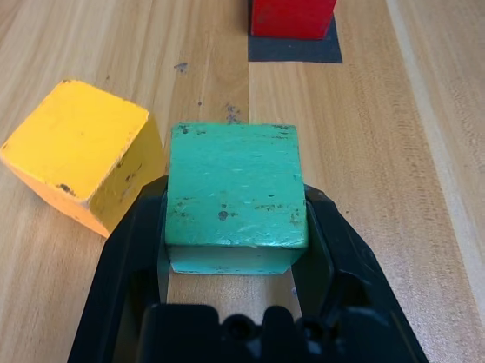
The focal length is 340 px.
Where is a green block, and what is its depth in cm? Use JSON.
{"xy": [236, 221], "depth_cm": 10.0}
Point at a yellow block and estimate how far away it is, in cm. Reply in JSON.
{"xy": [86, 151], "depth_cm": 11.2}
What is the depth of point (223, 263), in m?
0.112
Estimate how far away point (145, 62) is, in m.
0.190
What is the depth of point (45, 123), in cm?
11.8
